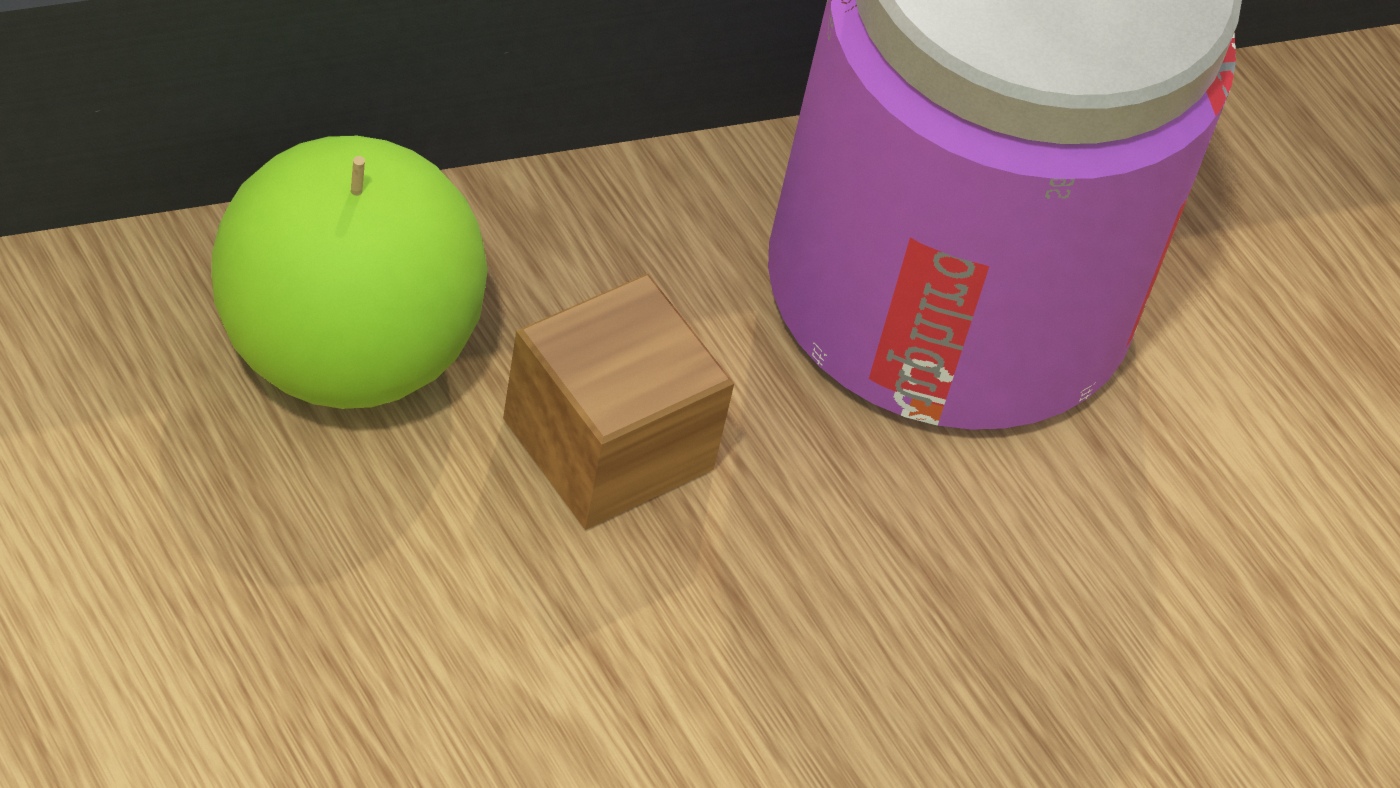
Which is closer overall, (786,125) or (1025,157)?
(1025,157)

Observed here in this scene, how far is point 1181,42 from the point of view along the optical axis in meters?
0.699

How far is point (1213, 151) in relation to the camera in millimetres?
839

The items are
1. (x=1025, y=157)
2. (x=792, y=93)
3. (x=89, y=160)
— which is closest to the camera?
(x=1025, y=157)

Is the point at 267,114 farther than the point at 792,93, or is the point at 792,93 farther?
the point at 792,93

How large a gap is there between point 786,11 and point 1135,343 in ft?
0.374

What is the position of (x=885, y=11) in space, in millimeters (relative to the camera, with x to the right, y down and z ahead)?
(38, -79, 696)

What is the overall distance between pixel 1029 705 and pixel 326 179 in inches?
7.48

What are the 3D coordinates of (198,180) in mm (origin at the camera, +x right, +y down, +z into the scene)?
(-116, -49, 778)

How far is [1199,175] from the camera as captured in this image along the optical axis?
0.834 meters

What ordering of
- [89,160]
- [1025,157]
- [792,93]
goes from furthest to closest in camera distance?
[792,93] > [89,160] > [1025,157]

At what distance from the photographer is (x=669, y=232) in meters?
0.800

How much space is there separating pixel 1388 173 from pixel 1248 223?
0.043 m

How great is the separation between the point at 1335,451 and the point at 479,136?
0.214 meters

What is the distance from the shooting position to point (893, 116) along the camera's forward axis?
70.4 centimetres

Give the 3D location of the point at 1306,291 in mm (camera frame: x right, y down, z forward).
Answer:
(147, -25, 816)

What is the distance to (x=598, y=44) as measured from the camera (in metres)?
0.782

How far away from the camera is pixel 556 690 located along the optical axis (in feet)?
2.363

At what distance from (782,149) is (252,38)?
142 millimetres

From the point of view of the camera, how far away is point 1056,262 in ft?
2.370

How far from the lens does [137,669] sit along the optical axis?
0.709m

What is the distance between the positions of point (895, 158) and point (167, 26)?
161 mm
